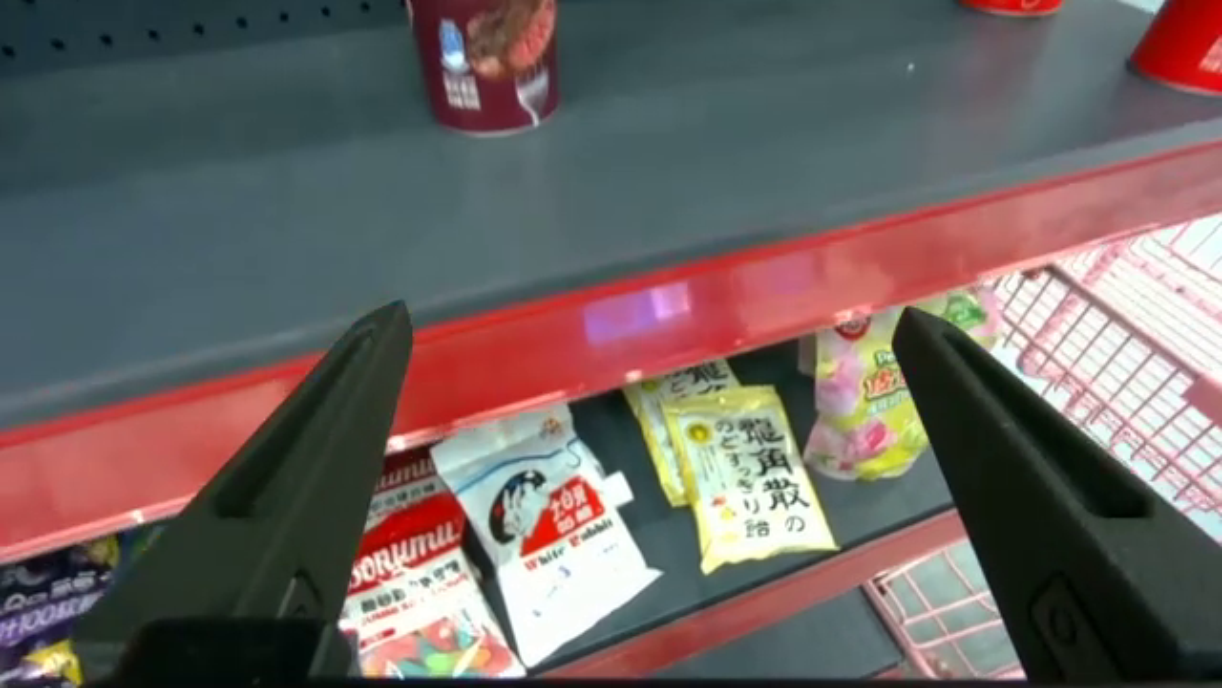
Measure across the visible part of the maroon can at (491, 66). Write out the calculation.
Physical span ≈ 6.3 cm
Edge pixels: (421, 66), (554, 66)
Apparent span = 554 - 421 = 133 px
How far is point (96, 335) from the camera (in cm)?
21.1
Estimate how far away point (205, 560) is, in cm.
7.0
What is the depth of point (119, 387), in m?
0.20
